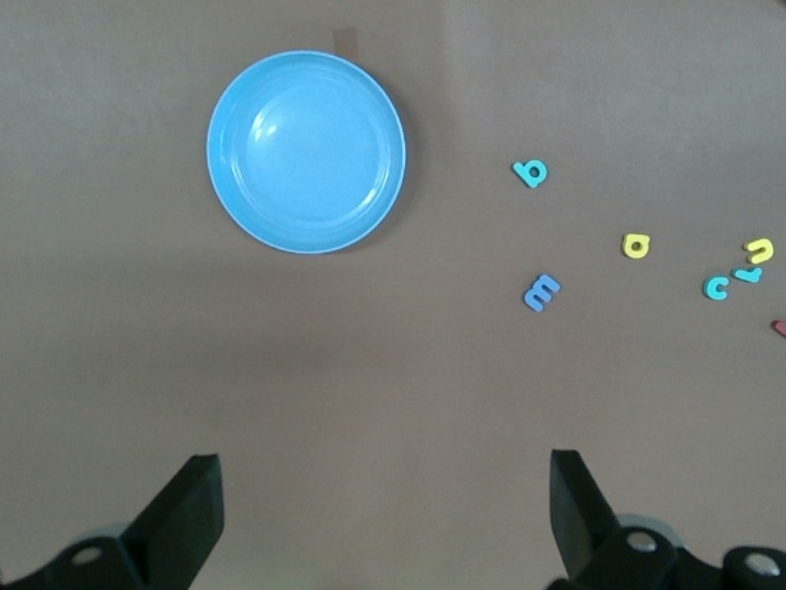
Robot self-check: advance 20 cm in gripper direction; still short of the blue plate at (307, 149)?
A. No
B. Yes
B
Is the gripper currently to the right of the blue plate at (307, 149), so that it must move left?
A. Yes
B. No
A
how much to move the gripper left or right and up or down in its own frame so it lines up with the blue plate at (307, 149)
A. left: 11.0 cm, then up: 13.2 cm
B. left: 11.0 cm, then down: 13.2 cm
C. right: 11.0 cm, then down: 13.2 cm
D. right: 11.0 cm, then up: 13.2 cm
A
